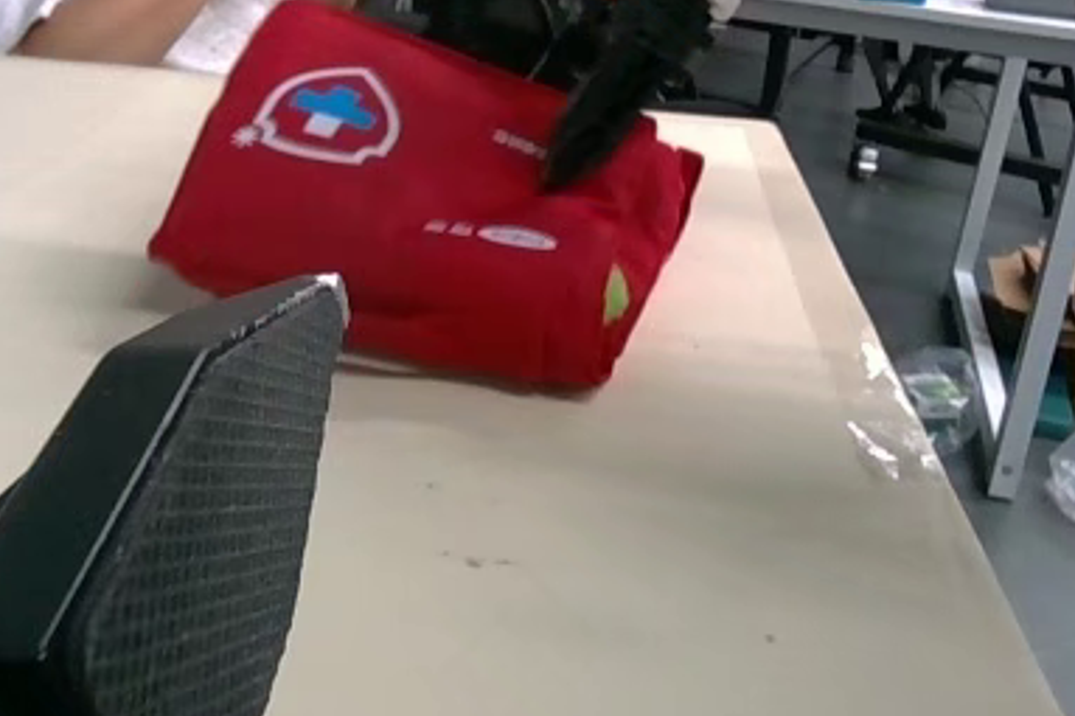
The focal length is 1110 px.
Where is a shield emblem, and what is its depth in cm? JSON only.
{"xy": [335, 113], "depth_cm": 43.0}
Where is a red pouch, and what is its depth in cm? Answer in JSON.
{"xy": [371, 155], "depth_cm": 42.2}
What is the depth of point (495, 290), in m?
0.394
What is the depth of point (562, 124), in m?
0.444
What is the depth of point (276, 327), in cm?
8.4
